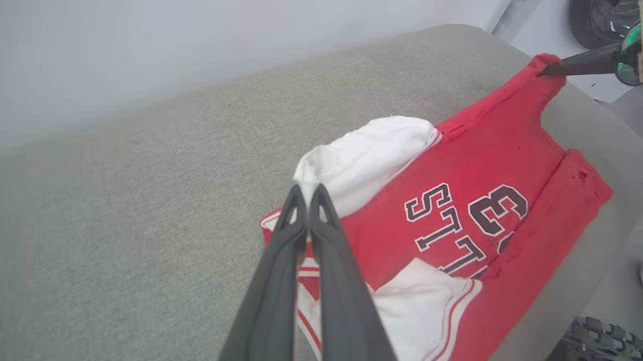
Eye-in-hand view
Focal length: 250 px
> Please report the distance between the lens and the spot at pixel <470, 228>.
0.273 m
> How far does the camera sit from the spot at <366, 155>?
0.138 m
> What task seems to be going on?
Folding or spreading out a garment.
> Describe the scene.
A red and white garment with dark, white-edged lettering lies crumpled on a grey surface. Dark gripper fingers in the foreground reach toward a white part of it, while another dark gripper at the upper right holds a red corner. A pale wall or surface runs along the top left.
> How far back from the lens is the spot at pixel <158, 315>?
0.203 m
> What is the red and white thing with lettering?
It looks like a sports-style shirt or jersey.
